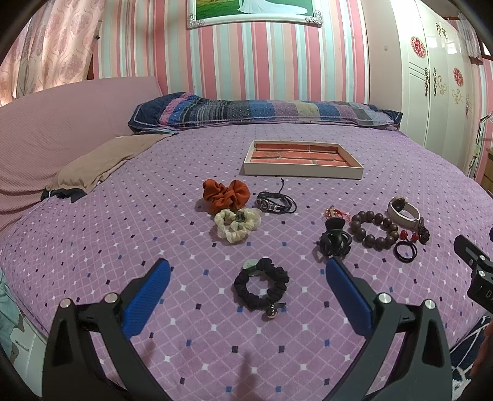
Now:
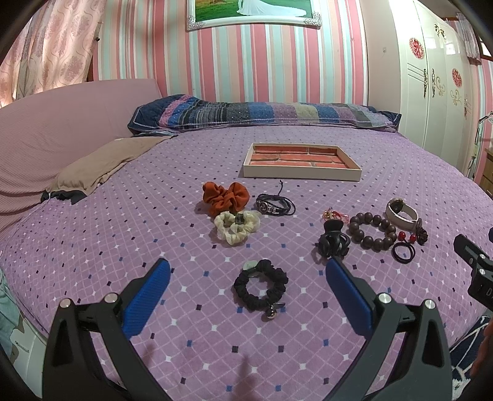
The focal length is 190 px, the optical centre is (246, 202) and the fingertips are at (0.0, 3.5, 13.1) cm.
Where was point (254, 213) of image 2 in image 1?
[254, 211]
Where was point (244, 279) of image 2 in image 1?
[244, 278]
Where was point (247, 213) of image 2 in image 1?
[247, 211]
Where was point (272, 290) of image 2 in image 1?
[272, 289]
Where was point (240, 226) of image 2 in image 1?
[240, 224]
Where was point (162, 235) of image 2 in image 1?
[161, 233]
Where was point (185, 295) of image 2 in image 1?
[185, 294]
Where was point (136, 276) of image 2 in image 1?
[135, 275]
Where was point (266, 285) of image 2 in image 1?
[267, 284]
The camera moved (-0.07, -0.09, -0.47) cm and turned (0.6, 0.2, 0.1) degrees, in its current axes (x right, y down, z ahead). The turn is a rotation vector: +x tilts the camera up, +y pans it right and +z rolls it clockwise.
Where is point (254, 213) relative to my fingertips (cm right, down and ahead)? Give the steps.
Same point in image 1: (254, 211)
Lens distortion: small
With the camera's turn undone = (254, 211) rotated by (-0.6, -0.2, -0.1) degrees = (253, 213)
Disparity in x = 253 − 254 = -1 px, too small to triangulate
Estimated depth ≈ 32.7 cm
Right of the camera = (x − centre x) × depth ÷ focal length = (254 − 246) × 32.7 ÷ 190 = 1.4 cm
Down from the camera = (y − centre y) × depth ÷ focal length = (213 − 202) × 32.7 ÷ 190 = 1.9 cm
From the fingertips = (right, down, depth) − fingertips = (1.4, 1.9, 32.7) − (0.0, 3.5, 13.1) = (1.4, -1.6, 19.6) cm
Between the fingers? no
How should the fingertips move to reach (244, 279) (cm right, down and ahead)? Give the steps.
Same point in image 1: (244, 278)
Lens distortion: small
With the camera's turn undone = (244, 278) rotated by (-0.6, -0.2, -0.1) degrees = (243, 280)
Disparity in x = 243 − 244 = -1 px, too small to triangulate
Estimated depth ≈ 22.9 cm
Right of the camera ≈ -0.2 cm
Down from the camera ≈ 9.8 cm
From the fingertips = (right, down, depth) − fingertips = (-0.2, 9.8, 22.9) − (0.0, 3.5, 13.1) = (-0.2, 6.3, 9.8) cm
Between the fingers? no
